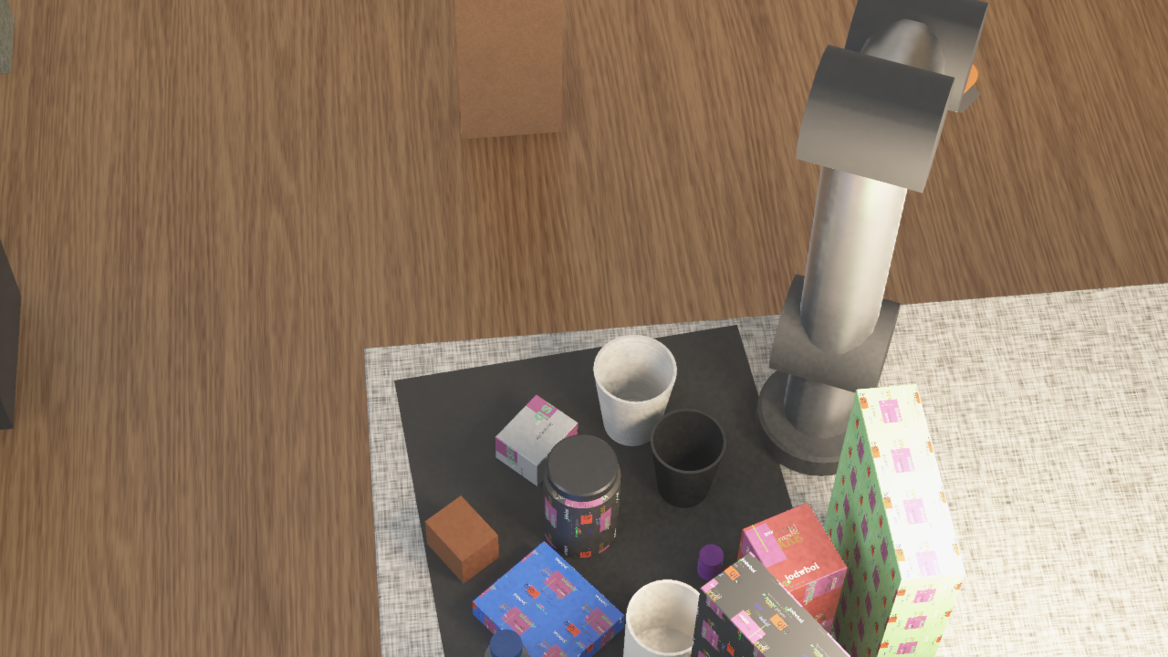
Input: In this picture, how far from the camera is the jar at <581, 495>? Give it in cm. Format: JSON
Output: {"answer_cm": 192}
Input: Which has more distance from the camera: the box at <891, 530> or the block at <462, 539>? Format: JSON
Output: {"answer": "block"}
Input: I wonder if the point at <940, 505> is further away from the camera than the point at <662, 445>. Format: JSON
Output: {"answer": false}
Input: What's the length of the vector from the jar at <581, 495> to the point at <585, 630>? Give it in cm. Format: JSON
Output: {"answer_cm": 14}
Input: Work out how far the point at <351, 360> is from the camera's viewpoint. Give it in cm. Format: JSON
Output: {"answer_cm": 316}
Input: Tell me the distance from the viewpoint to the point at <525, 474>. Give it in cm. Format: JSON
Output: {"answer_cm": 207}
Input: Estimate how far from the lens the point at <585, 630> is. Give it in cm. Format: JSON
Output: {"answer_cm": 195}
